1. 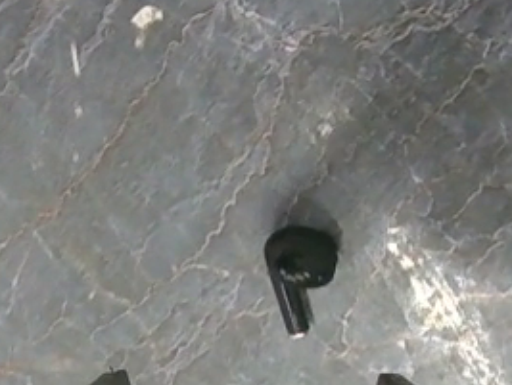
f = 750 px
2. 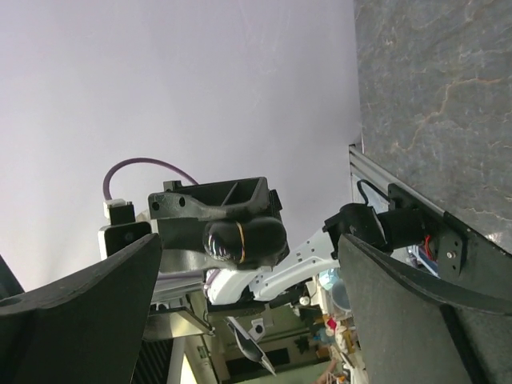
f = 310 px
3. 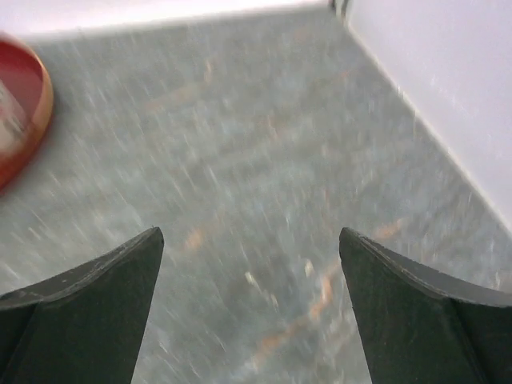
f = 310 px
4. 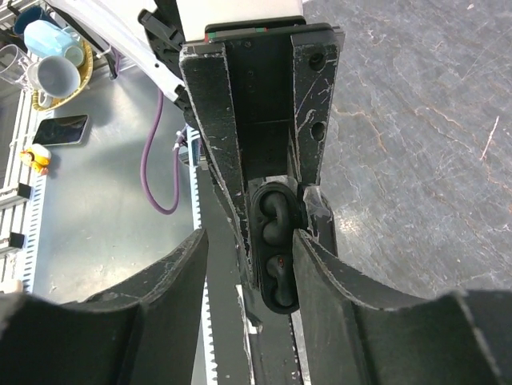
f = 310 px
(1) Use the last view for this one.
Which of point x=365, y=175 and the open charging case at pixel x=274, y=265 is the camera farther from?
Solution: Point x=365, y=175
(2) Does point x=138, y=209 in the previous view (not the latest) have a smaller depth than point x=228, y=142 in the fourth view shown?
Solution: No
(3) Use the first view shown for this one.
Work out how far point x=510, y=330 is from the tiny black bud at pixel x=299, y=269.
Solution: About 0.053 metres
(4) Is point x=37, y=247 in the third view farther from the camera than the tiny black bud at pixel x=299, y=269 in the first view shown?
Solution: Yes
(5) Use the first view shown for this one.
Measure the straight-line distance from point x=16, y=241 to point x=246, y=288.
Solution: About 0.072 metres
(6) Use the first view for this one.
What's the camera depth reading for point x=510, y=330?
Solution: About 0.177 metres
